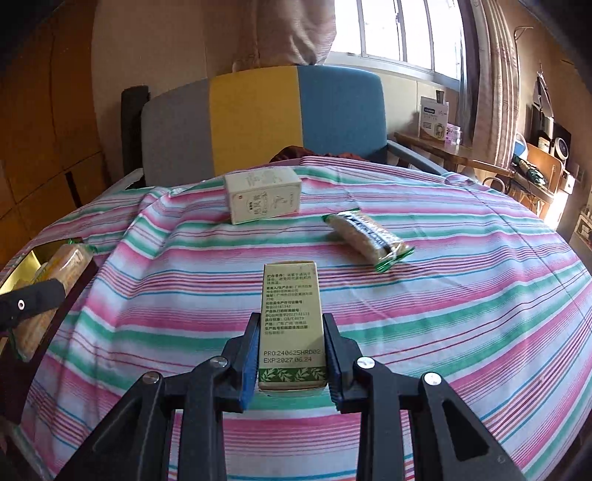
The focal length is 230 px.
The white carton located at (263, 200) sits 281 millimeters from the camera.
From the white carton located at (263, 200) to the spot at pixel (463, 259) it is 267 millimeters.
A straight line from the spot at pixel (347, 128) to the small green-and-tan carton located at (291, 318) would be 932 millimeters long.
In the depth comparison of the spot at pixel (194, 273) and the small green-and-tan carton located at (291, 318), the closer one is the small green-and-tan carton located at (291, 318).
Out of the spot at pixel (347, 128) and the wrapped snack bar located at (368, 235), closest to the camera is the wrapped snack bar located at (368, 235).
